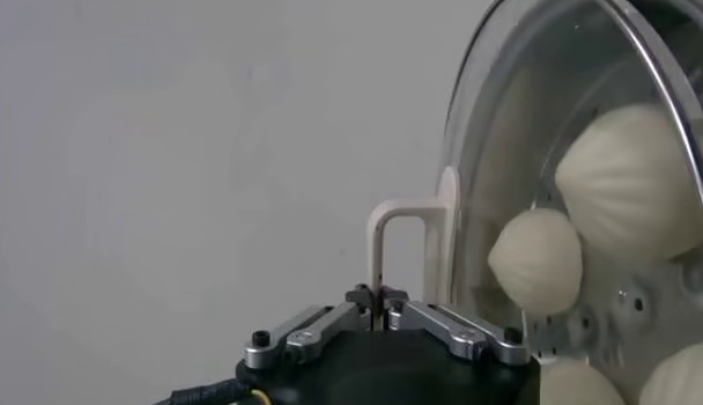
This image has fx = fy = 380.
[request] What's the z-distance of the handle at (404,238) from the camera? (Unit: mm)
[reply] 518 mm
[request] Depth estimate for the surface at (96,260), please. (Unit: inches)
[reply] 21.5 in
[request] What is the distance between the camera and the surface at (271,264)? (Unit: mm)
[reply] 533 mm
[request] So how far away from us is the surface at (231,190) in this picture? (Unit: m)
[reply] 0.515 m
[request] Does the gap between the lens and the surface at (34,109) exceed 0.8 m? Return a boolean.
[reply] False
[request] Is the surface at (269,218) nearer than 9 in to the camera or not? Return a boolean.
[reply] False
